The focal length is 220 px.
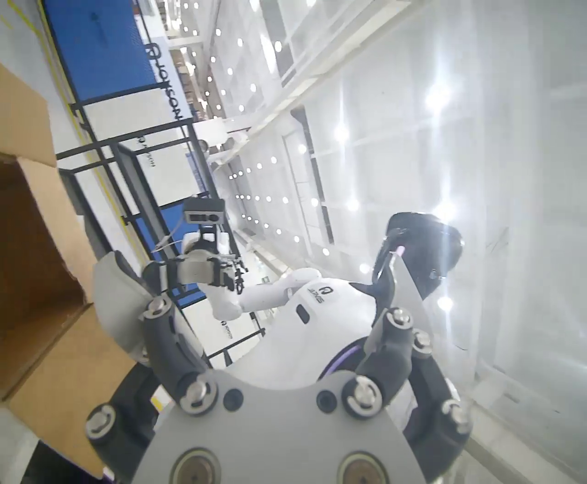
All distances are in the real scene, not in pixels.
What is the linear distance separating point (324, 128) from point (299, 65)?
60.50 inches

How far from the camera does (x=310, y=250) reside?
7261 mm

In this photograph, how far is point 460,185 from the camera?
427.5 cm

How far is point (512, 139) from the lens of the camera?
3299 millimetres

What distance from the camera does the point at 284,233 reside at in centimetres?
785.3

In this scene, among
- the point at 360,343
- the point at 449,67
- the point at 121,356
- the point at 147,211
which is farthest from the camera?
the point at 449,67

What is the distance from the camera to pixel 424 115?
13.727 ft

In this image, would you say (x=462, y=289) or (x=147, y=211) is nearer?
(x=147, y=211)

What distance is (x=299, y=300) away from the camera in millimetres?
556

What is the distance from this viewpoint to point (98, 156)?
8.088 feet

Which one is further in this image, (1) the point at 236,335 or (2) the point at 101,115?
(1) the point at 236,335

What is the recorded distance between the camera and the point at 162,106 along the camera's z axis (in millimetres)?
2634

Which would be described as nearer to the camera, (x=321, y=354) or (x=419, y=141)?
(x=321, y=354)

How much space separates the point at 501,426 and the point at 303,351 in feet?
19.43

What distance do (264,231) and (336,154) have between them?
3.91 meters

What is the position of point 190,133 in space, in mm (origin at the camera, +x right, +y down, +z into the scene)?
(-408, -507, 974)

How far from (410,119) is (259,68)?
3497mm

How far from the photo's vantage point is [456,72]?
3606 millimetres

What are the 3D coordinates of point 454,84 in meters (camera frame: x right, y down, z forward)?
(3.164, -2.941, 3.702)

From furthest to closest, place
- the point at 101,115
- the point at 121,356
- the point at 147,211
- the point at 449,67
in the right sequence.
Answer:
1. the point at 449,67
2. the point at 101,115
3. the point at 147,211
4. the point at 121,356

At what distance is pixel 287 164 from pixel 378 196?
2.68 meters

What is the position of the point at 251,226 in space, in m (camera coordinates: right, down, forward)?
(-1.115, -0.758, 8.464)

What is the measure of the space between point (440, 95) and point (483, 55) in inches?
33.00
